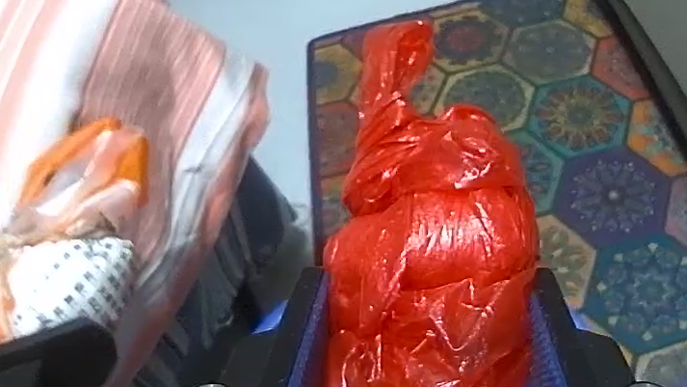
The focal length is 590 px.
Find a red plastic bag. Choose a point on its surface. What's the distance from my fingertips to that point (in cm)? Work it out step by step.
Where the fingertips would meet: at (427, 294), depth ≈ 12.9 cm
Red plastic bag: at (435, 259), depth ≈ 10.1 cm
Forward = object depth - fingertip depth = 10.1 - 12.9 = -2.8 cm
Right of the fingertips ≈ 0.1 cm
Down from the fingertips ≈ -1.4 cm
Straight-line distance = √(forward² + right² + down²) = √((-2.8)² + 0.1² + (-1.4)²) = 3.1 cm
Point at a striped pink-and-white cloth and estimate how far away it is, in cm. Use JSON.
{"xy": [49, 27], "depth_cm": 25.8}
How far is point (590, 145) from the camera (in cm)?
70.7
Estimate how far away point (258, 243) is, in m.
0.594
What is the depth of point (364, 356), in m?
0.096
